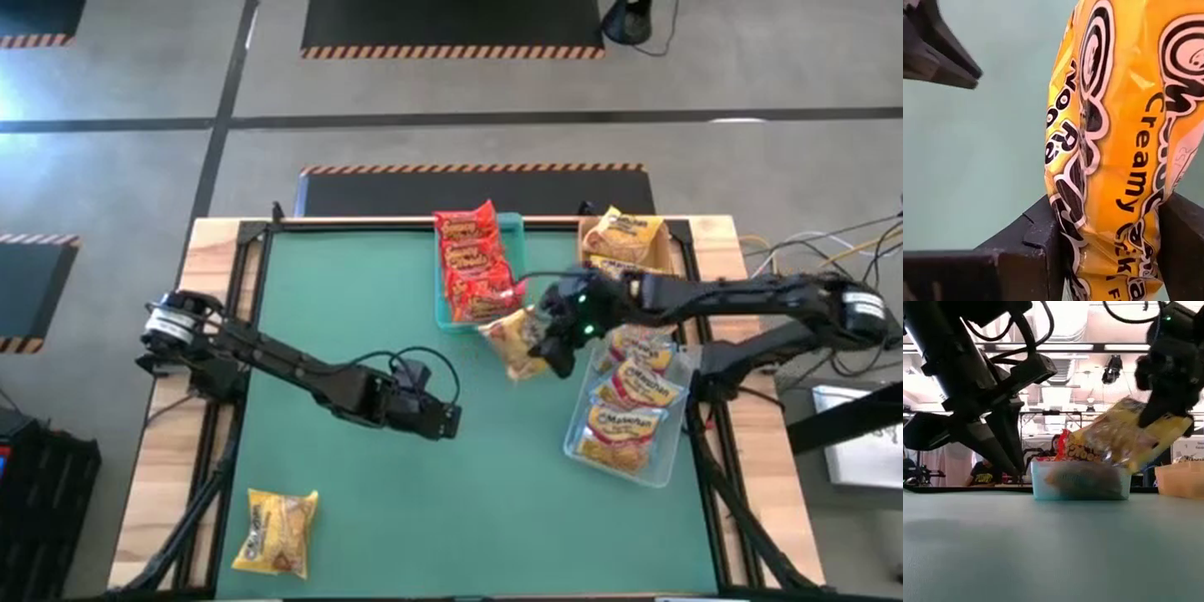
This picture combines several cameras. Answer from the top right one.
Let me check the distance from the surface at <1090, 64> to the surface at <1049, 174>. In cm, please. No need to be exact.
Best guess: 3 centimetres.
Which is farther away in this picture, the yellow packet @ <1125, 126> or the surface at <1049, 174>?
It would be the surface at <1049, 174>.
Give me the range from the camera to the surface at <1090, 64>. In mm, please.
The surface at <1090, 64> sits about 63 millimetres away.
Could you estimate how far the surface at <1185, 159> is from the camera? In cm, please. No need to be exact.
Around 7 centimetres.
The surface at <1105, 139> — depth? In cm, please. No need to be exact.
6 centimetres from the camera.
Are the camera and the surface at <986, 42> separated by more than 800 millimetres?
No
